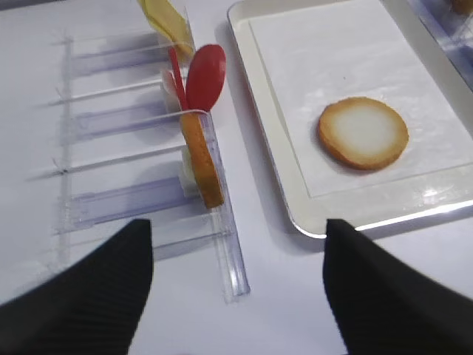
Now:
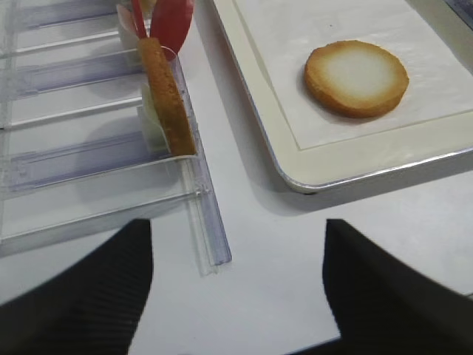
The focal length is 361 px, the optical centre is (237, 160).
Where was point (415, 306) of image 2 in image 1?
on the gripper
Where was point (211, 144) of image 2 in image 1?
[236, 189]
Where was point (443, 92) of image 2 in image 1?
[440, 147]
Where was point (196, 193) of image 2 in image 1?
[223, 233]
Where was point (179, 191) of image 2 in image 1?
[209, 230]
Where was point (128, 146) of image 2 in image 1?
[168, 189]
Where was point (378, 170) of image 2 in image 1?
[375, 222]
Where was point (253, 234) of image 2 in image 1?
[268, 271]
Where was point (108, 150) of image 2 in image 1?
[151, 192]
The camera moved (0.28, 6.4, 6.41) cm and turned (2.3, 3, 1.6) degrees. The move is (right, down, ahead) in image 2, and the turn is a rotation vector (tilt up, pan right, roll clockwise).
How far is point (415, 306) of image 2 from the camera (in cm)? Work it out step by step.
Match in image 1: it moves with the camera, so can't triangulate
Depth by eye: about 6.8 cm
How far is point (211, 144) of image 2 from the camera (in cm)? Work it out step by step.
Match in image 1: (236, 189)
Lens distortion: small
With the camera's turn undone = (236, 189) rotated by (-2.3, -3, -1.6) degrees = (218, 204)
Shift in y = 204 - 144 = 60 px
Pixels from centre = 204 - 160 = 44 px
Depth = (focal length * move down - pixels from centre * move ahead) / shift = (361 * 6.4 - 44 * 6.41) / 60 = (2310.4 - 282.04) / 60 = 2028.36 / 60 = 33.8 cm
